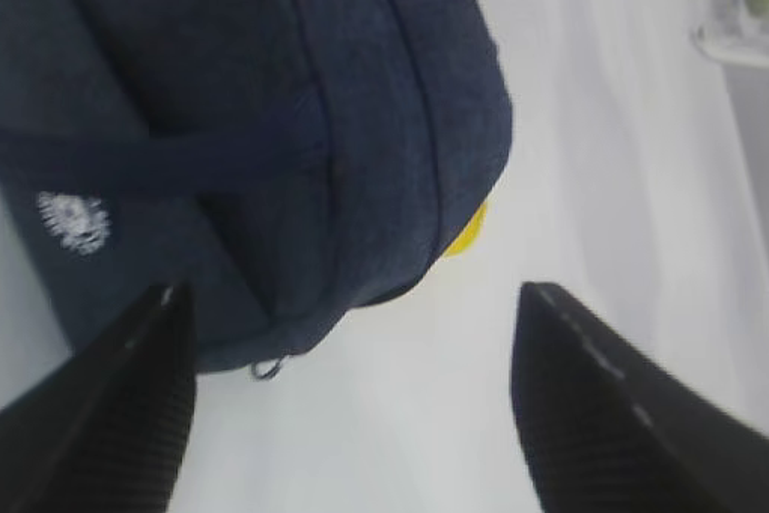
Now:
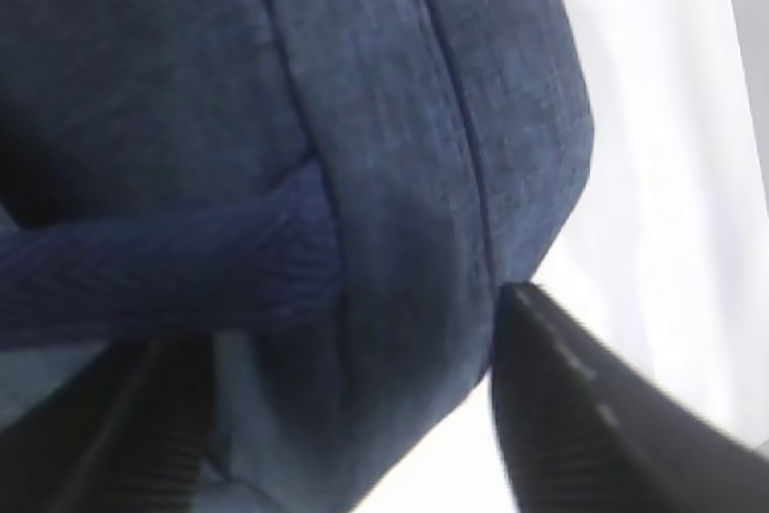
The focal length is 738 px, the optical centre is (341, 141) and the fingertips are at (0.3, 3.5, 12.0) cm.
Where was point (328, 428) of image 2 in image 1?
[321, 226]
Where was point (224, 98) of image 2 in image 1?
[271, 56]
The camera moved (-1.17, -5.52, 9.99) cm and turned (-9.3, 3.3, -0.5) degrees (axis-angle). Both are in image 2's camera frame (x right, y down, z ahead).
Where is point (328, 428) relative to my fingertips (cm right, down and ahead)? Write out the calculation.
Same point in image 1: (321, 226)
Lens distortion: small
Corrected for the turn = (321, 226) rotated by (9.3, -3.3, 0.5) degrees = (278, 105)
Disparity in y = 105 − 428 = -323 px
Pixels from centre = 105 − 141 = -36 px
Depth = (focal length × move down − pixels from centre × move ahead) ÷ disparity = (738 × (-5.52) − (-36) × 9.99) ÷ (-323) = (-4073.76 − (-359.64)) ÷ (-323) = -3714.12 ÷ (-323) = 11.5 cm
Right of the camera = (x − centre x) × depth ÷ focal length = (328 − 341) × 11.5 ÷ 738 = -0.2 cm
Down from the camera = (y − centre y) × depth ÷ focal length = (428 − 141) × 11.5 ÷ 738 = 4.5 cm
Offset = (right, down, depth) − fingertips = (-0.2, 4.5, 11.5) − (0.3, 3.5, 12.0) = (-0.5, 1.0, -0.5) cm
Would the fingertips close on that exact spot? yes
